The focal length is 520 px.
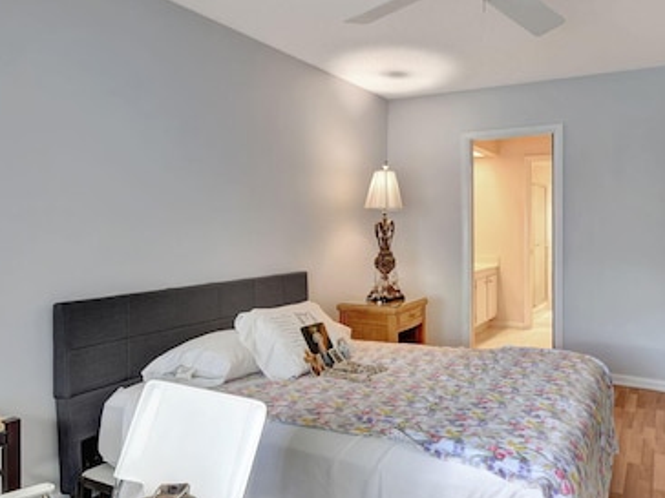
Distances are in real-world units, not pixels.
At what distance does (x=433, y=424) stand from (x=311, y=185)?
2448 mm

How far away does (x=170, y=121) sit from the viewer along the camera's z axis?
306cm

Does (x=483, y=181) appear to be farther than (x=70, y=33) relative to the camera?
Yes

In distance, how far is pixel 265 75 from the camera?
143 inches

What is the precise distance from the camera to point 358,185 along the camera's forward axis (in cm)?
462

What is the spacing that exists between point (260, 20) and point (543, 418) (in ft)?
8.77

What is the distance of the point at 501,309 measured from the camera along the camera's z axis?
6530mm

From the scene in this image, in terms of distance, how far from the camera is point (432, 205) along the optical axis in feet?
15.9

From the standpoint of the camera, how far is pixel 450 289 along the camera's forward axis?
15.7 feet

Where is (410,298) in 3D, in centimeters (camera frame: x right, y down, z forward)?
(75, 45, 487)

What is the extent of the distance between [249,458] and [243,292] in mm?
2068

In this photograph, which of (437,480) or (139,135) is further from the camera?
(139,135)

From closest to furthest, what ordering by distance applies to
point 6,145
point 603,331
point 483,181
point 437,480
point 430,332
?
point 437,480, point 6,145, point 603,331, point 430,332, point 483,181

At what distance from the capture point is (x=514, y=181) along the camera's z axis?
6.38 meters

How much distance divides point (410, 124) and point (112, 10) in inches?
111

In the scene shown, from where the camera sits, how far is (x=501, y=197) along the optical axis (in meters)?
6.46

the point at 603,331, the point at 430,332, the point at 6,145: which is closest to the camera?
the point at 6,145

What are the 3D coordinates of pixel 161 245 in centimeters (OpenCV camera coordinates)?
(-90, -3, 306)

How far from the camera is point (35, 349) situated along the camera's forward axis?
260 cm

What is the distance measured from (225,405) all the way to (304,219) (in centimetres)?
257

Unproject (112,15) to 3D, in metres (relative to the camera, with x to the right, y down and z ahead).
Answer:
(-1.07, -1.17, 2.76)

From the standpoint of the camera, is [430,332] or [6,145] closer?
[6,145]

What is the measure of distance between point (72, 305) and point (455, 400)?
176cm
